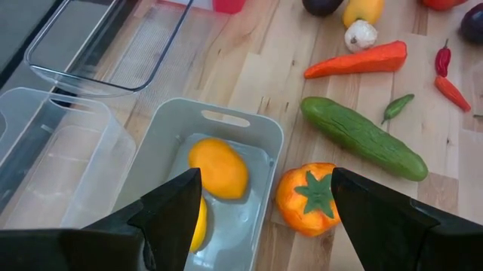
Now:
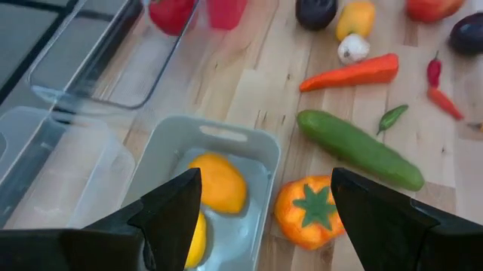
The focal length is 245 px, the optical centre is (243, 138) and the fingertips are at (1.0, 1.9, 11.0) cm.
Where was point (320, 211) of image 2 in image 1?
[322, 198]
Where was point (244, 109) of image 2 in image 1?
[247, 95]
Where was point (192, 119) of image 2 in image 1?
[194, 103]
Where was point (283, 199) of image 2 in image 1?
[284, 186]
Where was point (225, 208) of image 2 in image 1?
[226, 193]
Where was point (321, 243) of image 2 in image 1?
[321, 230]
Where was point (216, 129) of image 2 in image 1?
[218, 113]
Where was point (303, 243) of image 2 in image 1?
[303, 230]
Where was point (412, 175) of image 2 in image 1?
[415, 165]
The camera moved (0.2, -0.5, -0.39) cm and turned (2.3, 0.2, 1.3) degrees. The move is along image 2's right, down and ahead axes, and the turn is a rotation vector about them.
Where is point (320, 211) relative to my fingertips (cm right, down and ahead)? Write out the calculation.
Match in image 1: (322, 198)
Lens distortion: small
Corrected for the turn = (322, 198) rotated by (-2.3, -0.2, -1.3) degrees = (323, 207)
Shift in y = 207 - 211 = -4 px, too small to triangulate
Depth ≈ 24.0 cm
Right of the camera = (x - centre x) * depth / focal length = (320 - 243) * 24.0 / 245 = 7.5 cm
Down from the camera = (y - centre y) * depth / focal length = (211 - 138) * 24.0 / 245 = 7.2 cm
Offset = (right, down, depth) - fingertips = (7.5, 7.2, 24.0) - (1.0, 1.9, 11.0) = (6.5, 5.3, 13.0) cm
Between the fingers? no
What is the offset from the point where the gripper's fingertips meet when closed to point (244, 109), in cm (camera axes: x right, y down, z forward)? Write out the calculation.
Match in image 1: (247, 95)
Lens distortion: small
Corrected for the turn = (247, 95) rotated by (-2.3, -0.2, -1.3) degrees = (245, 105)
Shift in y = 105 - 109 = -4 px, too small to triangulate
Depth ≈ 36.1 cm
Right of the camera = (x - centre x) * depth / focal length = (244 - 243) * 36.1 / 245 = 0.1 cm
Down from the camera = (y - centre y) * depth / focal length = (109 - 138) * 36.1 / 245 = -4.3 cm
Offset = (right, down, depth) - fingertips = (0.1, -4.3, 36.1) - (1.0, 1.9, 11.0) = (-0.9, -6.2, 25.1) cm
Between the fingers? no
